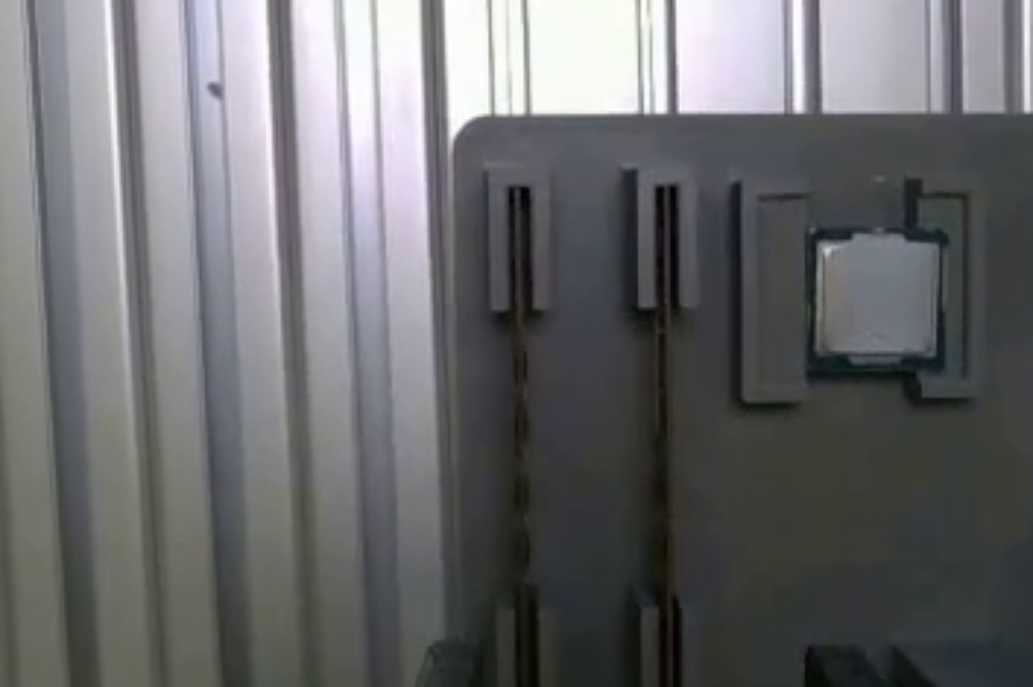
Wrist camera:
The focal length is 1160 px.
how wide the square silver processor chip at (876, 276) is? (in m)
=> Maybe 0.032 metres.
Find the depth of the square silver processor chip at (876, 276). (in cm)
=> 29.5 centimetres or so.
